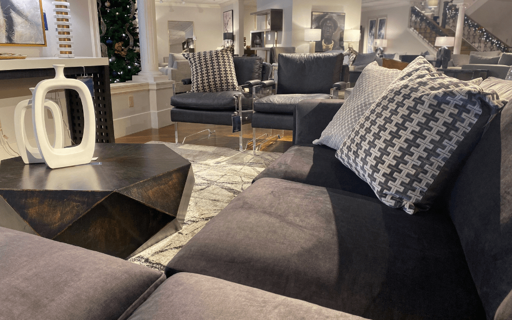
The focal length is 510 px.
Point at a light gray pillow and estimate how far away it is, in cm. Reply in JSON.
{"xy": [357, 104], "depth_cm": 247.2}
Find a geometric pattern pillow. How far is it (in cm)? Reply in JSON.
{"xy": [417, 137], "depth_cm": 186.5}
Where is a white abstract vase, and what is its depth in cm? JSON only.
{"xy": [39, 126], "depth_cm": 238.9}
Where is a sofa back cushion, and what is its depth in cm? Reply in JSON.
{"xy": [308, 72], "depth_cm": 451.2}
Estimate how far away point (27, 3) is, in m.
3.903
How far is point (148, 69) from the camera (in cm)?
555.0
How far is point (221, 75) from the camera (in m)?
4.689
